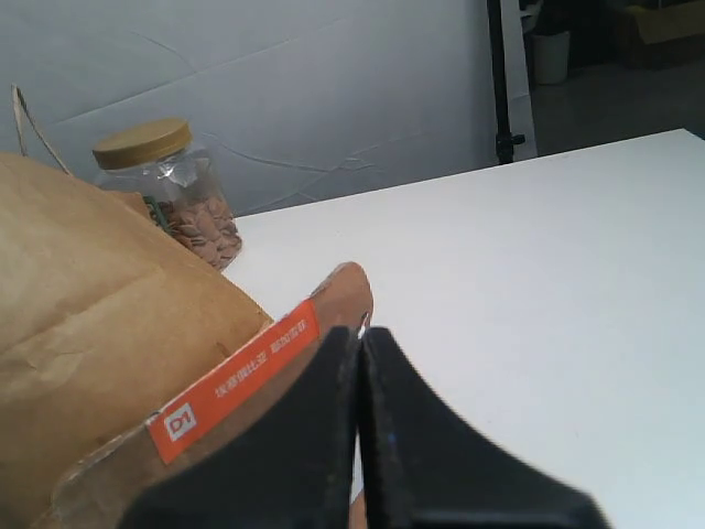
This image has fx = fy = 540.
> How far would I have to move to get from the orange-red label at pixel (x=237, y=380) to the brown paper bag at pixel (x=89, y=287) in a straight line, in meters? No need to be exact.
0.15 meters
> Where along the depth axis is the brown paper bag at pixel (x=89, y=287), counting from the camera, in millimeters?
294 millimeters
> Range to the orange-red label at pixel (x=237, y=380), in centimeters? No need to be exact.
18 centimeters
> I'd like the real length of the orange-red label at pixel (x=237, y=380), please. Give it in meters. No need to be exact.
0.07 meters
